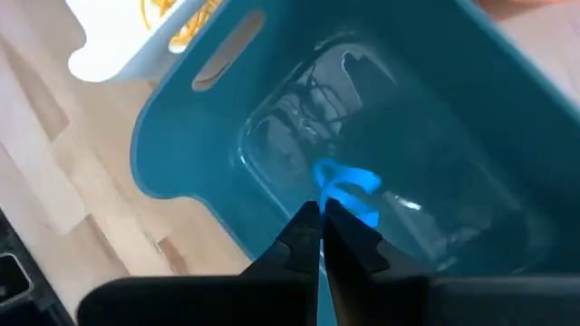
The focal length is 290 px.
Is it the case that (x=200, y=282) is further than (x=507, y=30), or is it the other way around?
(x=507, y=30)

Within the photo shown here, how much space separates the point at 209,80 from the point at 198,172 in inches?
2.17

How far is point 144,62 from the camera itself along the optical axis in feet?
0.444

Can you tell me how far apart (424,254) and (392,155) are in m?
0.066

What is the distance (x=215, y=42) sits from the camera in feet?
0.402

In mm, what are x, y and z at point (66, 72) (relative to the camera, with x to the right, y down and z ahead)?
(-188, -74, 239)

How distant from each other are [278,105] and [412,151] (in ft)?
0.288

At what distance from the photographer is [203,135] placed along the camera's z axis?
16.7 cm

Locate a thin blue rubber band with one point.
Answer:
[349, 189]

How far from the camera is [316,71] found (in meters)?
0.181

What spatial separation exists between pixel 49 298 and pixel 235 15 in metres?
0.322

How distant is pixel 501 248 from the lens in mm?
171

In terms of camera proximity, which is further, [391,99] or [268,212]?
[268,212]

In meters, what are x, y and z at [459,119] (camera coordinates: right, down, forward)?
(0.087, -0.024, 0.158)

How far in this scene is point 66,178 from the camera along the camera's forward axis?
25.6cm

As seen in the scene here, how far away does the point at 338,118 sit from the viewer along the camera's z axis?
0.601 ft

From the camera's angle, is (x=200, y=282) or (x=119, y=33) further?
(x=119, y=33)

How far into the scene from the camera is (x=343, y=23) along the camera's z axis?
0.159 meters
